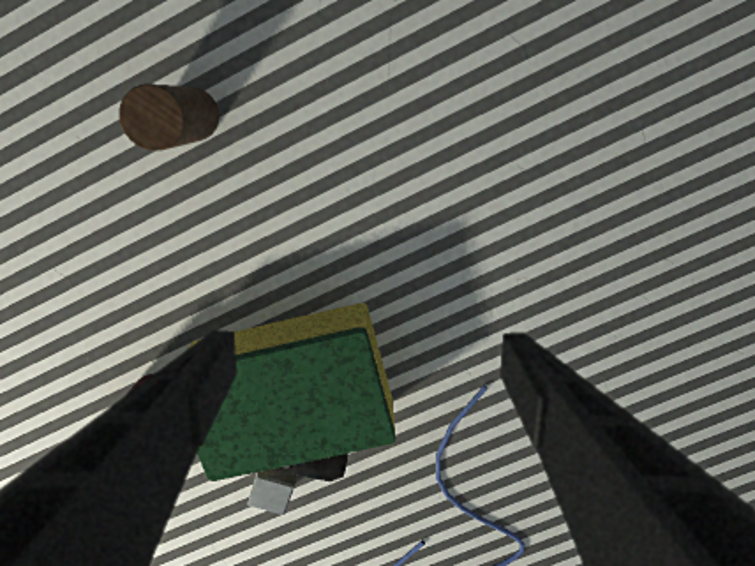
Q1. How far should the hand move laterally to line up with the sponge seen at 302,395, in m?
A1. Left by 0.035 m.

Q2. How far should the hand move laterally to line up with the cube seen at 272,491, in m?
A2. Left by 0.057 m.

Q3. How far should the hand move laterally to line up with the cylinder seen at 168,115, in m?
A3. Left by 0.083 m.

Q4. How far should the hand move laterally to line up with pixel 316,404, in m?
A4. Left by 0.027 m.

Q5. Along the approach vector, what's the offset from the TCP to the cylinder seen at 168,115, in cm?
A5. 9.0 cm.

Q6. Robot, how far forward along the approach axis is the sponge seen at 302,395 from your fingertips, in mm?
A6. 103 mm.

